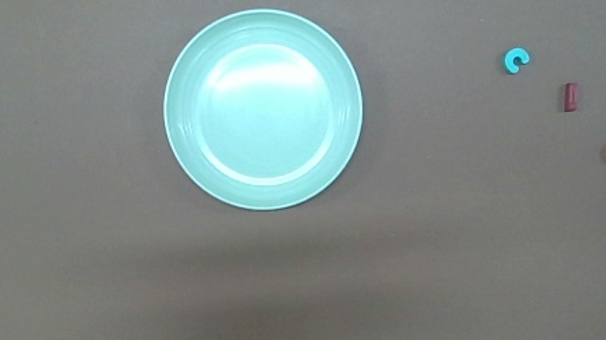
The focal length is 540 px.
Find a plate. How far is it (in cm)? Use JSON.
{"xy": [263, 102], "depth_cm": 55.0}
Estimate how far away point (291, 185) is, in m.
0.556
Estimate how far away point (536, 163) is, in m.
0.564
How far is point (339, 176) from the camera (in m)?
0.567
